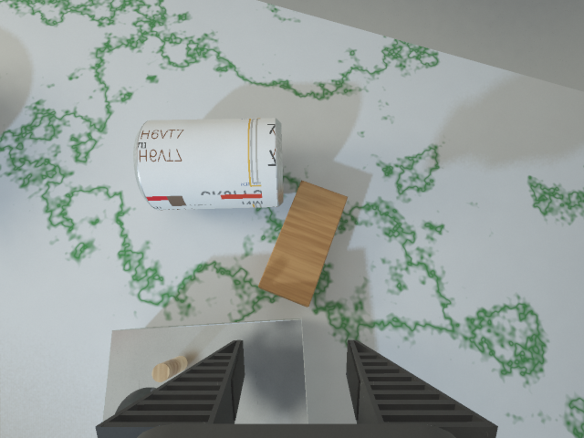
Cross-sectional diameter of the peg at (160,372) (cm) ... 1.0 cm
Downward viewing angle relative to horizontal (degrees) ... 73 degrees
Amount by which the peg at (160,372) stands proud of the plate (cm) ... 3.4 cm
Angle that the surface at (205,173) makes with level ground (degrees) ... 37 degrees
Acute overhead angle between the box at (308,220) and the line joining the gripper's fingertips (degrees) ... 69 degrees
